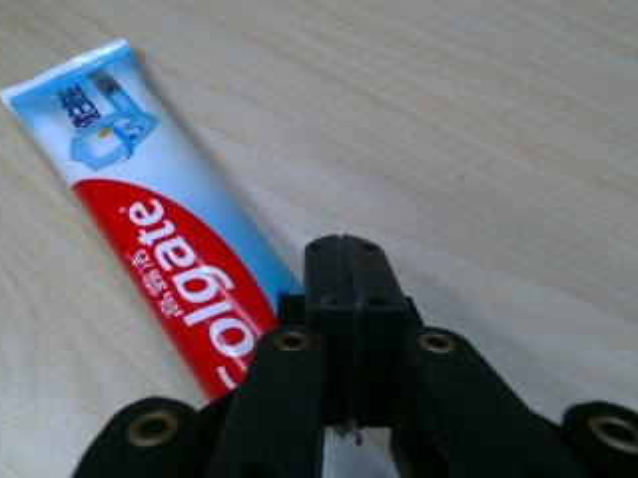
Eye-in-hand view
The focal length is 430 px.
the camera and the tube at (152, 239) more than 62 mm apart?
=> Yes
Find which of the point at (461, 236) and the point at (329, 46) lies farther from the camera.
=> point at (329, 46)
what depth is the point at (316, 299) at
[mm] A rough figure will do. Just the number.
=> 80
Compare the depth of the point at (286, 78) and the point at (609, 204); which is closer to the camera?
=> point at (609, 204)
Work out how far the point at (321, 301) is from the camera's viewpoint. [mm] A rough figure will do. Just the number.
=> 79
